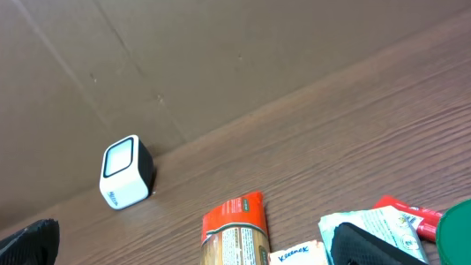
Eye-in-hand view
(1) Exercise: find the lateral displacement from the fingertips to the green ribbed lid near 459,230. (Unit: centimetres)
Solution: Right 14.1 cm.
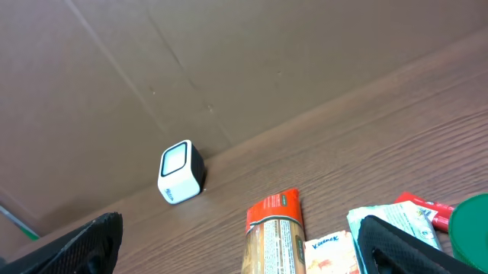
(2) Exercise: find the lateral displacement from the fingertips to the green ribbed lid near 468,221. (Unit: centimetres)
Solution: Right 14.1 cm.
